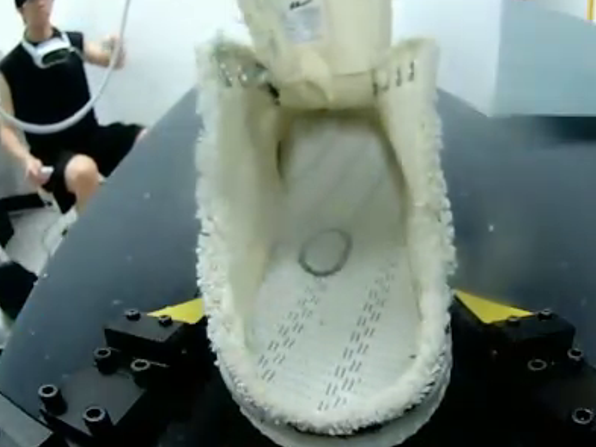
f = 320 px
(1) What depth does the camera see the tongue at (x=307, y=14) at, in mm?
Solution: Somewhere near 122 mm.
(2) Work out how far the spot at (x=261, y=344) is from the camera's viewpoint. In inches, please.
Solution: Roughly 3.8 in.
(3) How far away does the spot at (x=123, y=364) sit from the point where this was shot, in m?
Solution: Maybe 0.076 m.
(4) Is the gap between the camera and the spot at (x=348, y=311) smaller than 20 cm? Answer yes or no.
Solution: yes
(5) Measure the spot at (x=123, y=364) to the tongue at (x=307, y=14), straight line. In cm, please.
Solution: approx 15.1 cm
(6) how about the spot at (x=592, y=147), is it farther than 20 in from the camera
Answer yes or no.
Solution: no
